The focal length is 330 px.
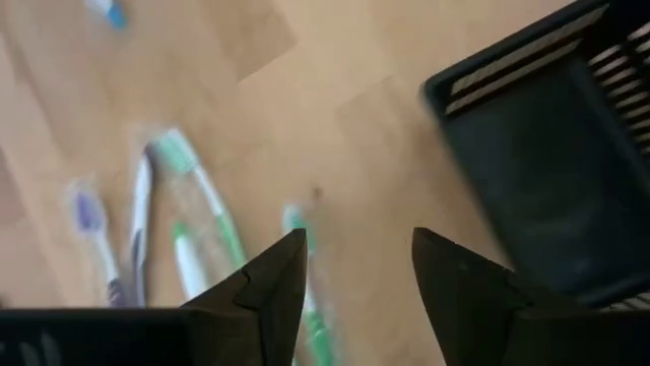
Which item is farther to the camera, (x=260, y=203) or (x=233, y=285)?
(x=260, y=203)

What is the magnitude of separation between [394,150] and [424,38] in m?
0.072

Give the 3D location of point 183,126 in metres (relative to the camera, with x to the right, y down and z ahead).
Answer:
(-0.098, -0.039, 0.223)

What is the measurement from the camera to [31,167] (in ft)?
0.792

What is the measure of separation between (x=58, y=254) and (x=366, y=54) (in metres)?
0.255

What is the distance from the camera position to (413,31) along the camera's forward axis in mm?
200

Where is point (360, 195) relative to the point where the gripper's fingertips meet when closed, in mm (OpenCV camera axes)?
(10, -11, 91)

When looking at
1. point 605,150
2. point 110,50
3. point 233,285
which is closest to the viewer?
point 233,285

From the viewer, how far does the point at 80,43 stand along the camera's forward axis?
0.792ft

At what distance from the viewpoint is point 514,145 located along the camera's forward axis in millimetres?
186

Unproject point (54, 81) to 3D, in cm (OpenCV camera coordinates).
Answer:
(-20.4, -7.7, 24.3)

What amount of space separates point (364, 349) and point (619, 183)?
0.170 metres

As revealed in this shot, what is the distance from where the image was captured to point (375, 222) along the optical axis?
0.197 meters

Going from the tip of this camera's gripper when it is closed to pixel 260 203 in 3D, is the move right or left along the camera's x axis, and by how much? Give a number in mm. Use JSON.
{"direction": "left", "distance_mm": 53}

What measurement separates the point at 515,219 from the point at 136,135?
25.0cm

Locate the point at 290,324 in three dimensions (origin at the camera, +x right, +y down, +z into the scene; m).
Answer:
(-0.009, 0.035, 0.082)

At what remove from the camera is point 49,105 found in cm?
24.2

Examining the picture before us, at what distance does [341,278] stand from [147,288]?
0.131 metres

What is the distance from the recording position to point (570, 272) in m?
0.178

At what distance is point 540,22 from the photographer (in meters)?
0.139

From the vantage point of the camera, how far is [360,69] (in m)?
0.205

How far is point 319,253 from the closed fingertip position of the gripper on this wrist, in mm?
97

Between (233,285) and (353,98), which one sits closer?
(233,285)

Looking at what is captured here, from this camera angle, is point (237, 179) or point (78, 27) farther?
point (78, 27)

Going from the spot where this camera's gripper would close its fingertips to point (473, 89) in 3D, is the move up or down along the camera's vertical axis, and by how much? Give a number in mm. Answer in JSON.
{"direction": "up", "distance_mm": 66}

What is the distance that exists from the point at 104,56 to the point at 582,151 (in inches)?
12.57

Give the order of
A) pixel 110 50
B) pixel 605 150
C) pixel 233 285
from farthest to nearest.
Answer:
pixel 110 50
pixel 605 150
pixel 233 285
